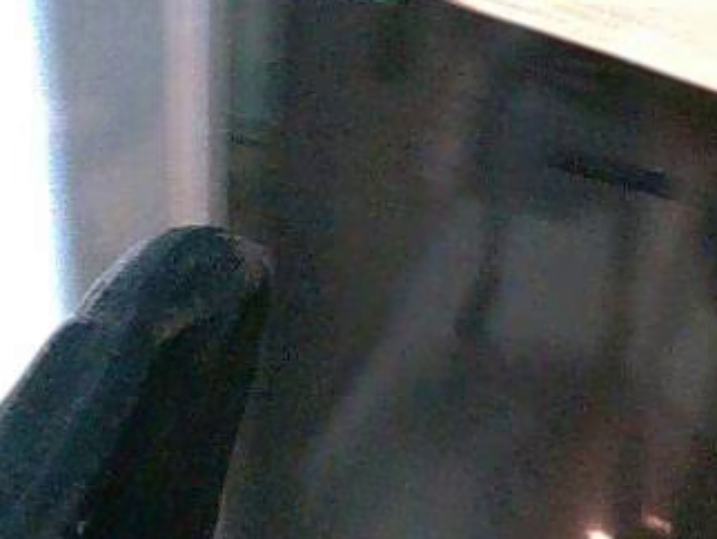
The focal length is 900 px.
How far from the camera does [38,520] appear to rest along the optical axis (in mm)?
63

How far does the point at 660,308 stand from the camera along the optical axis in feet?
1.813

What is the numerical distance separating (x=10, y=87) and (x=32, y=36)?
29 millimetres

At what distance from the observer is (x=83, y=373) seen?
72 mm

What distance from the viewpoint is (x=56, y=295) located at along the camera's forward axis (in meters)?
0.563

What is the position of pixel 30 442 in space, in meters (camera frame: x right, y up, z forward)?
(-0.022, -0.012, 0.067)

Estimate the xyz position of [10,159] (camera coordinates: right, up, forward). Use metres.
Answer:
(-0.183, 0.060, 0.503)

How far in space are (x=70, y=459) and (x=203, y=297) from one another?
2.0 centimetres

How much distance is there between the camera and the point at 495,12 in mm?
477

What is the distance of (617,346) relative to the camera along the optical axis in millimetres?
582

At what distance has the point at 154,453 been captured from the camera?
7.1 centimetres

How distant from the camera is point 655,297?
54.8 centimetres

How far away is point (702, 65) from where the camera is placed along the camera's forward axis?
435 millimetres

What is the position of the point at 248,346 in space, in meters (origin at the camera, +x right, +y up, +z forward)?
(-0.011, -0.008, 0.093)
